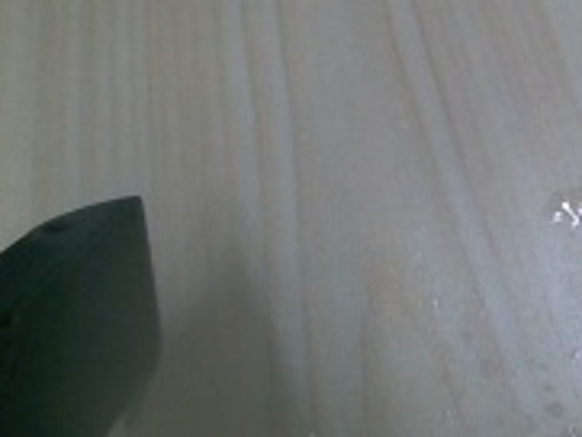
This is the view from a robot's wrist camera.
So how far is the spot at pixel [297, 178] from the spot at pixel [114, 303] in inches? Reply in plain English.
About 1.4 inches apart.

If I drew a straight line from the spot at pixel [567, 210] to the spot at pixel [348, 110], how long would it be in inches? Reply in plain English.
Close to 1.5 inches.

Now find how far the spot at pixel [133, 114] is from the spot at pixel [355, 53]. Use inches. Reply in plain English.
That's roughly 1.5 inches.

From this vantage point, how far off is the spot at pixel [348, 110] in inches? Reply in plain English.
The depth is 4.4 inches.

which of the spot at pixel [567, 210] and the spot at pixel [133, 114] does the camera see from farther away
Reply in plain English.
The spot at pixel [133, 114], I'd say.

what's the gap in depth from the spot at pixel [114, 303] to the spot at pixel [85, 117]
Use inches. Reply in plain English.
Around 1.4 inches deeper.

Looking at this photo, what's the depth of the spot at pixel [297, 178] in inches? Reply in plain English.
I'd say 4.2 inches.

From the camera, how far is the spot at pixel [355, 53] in inches? Reply in plain English.
I'd estimate 4.5 inches.

